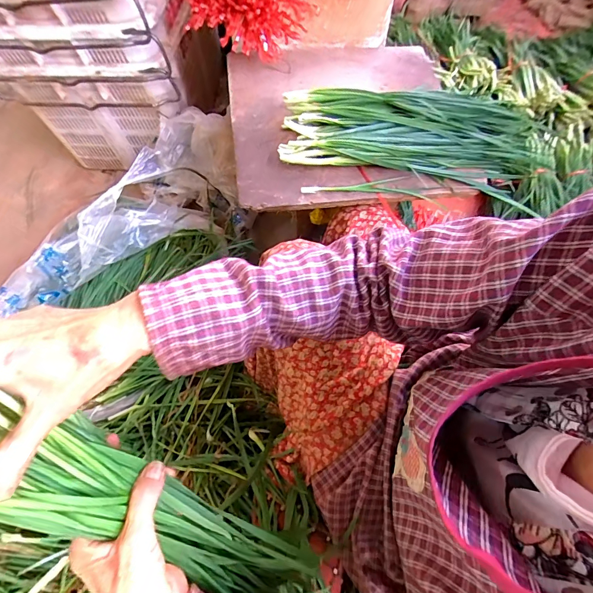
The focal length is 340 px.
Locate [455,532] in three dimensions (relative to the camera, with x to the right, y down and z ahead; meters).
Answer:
(0.086, 0.127, 0.182)

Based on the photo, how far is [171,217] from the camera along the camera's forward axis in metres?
0.87

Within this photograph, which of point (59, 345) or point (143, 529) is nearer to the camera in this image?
point (59, 345)

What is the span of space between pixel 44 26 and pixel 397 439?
1133 millimetres

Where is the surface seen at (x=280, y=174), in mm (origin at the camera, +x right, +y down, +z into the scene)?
(-28, -220, 609)

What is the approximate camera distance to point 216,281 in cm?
27.4

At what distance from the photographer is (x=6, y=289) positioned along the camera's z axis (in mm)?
748

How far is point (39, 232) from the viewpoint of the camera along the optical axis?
3.671 feet

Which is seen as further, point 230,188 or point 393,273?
point 230,188

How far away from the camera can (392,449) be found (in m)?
0.40

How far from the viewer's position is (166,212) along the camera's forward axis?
2.862ft

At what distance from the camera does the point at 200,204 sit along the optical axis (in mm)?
1065

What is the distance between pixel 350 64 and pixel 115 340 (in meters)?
0.92

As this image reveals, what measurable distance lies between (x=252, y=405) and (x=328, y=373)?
376 millimetres

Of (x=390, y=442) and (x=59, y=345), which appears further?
(x=390, y=442)

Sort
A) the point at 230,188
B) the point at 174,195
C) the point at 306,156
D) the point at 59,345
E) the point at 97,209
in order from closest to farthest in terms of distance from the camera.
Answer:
the point at 59,345 < the point at 306,156 < the point at 97,209 < the point at 230,188 < the point at 174,195

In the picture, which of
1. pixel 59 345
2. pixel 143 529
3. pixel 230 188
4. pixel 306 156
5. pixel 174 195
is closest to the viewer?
pixel 59 345

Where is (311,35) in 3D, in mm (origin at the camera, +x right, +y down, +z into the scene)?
(39, -704, 910)

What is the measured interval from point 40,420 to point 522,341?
33.3 cm

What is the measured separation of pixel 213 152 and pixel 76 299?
51.2 cm

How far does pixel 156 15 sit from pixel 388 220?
2.630 feet

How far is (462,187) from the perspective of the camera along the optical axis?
1.992ft

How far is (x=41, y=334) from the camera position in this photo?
0.22 metres
